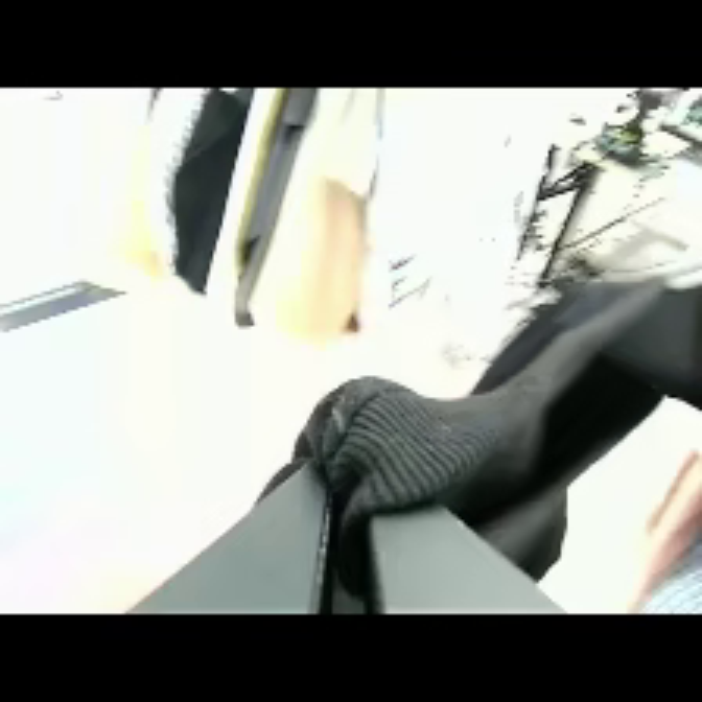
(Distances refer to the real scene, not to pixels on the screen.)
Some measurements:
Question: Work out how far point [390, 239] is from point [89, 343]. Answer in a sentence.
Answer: Point [390, 239] and point [89, 343] are 454 mm apart.

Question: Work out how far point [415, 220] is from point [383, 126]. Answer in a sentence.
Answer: Point [415, 220] and point [383, 126] are 136 mm apart.

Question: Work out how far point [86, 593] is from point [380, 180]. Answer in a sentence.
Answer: Point [86, 593] and point [380, 180] are 618 mm apart.

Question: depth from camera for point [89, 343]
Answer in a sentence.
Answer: The distance from the camera to point [89, 343] is 1084 mm.

